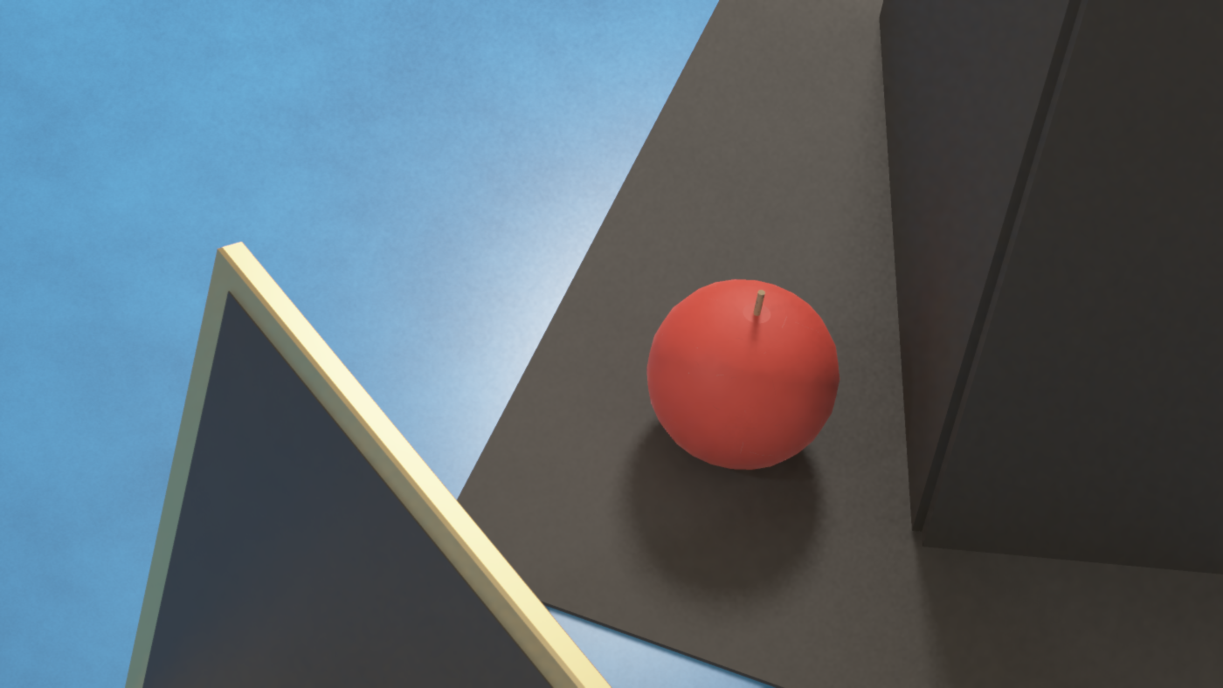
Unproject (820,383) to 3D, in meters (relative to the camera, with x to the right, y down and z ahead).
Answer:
(0.071, 0.014, 1.103)

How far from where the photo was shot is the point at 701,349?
109.6cm

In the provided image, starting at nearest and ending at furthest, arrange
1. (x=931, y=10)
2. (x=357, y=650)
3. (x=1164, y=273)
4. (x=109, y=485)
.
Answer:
1. (x=357, y=650)
2. (x=1164, y=273)
3. (x=109, y=485)
4. (x=931, y=10)

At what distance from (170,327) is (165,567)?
203 mm

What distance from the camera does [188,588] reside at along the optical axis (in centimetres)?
95.2

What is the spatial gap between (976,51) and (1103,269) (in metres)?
0.108

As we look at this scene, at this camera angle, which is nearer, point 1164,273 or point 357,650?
point 357,650

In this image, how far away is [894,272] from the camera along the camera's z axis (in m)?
1.212

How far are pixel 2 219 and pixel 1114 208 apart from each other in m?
0.414

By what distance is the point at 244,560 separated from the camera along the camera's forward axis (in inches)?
36.21

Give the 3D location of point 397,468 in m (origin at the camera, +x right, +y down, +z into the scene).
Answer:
(-0.055, 0.032, 0.840)

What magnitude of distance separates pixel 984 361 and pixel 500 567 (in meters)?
0.280

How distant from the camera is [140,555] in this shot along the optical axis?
107.7 centimetres

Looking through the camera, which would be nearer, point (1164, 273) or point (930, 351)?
point (1164, 273)

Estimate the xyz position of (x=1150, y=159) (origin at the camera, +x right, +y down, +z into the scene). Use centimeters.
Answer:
(16.4, -5.6, 98.7)

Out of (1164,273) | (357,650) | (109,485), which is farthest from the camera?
(109,485)

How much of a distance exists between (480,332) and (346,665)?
0.295m

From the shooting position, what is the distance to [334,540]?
876mm

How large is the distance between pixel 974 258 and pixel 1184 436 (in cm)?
9.4

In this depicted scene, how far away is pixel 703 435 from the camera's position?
1.102 m

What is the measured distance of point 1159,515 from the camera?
1107mm

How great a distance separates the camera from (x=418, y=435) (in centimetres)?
112.9
